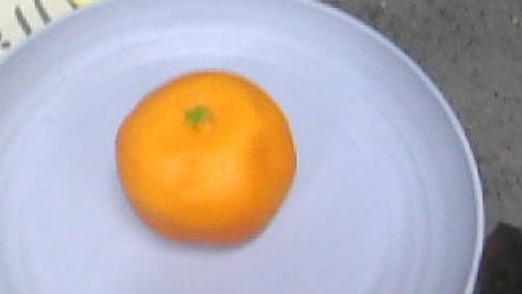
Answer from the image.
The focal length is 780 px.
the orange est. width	3in
